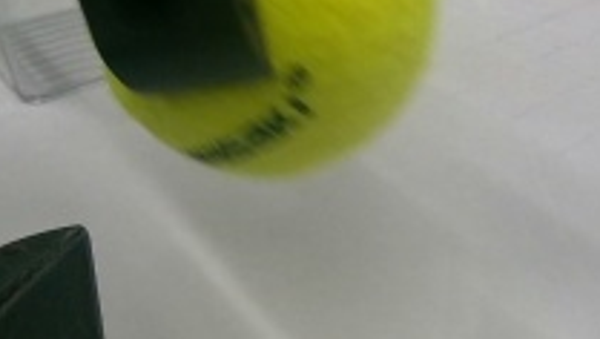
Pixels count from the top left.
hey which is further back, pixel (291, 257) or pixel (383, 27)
Pixel (291, 257) is further.
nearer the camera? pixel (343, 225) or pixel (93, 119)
Pixel (343, 225).
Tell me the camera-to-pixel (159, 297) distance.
It's about 7.5 inches away.
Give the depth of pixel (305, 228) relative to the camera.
It's about 8.5 inches away.
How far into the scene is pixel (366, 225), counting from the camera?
8.5 inches, roughly.
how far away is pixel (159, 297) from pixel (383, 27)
My estimate is 4.8 inches.
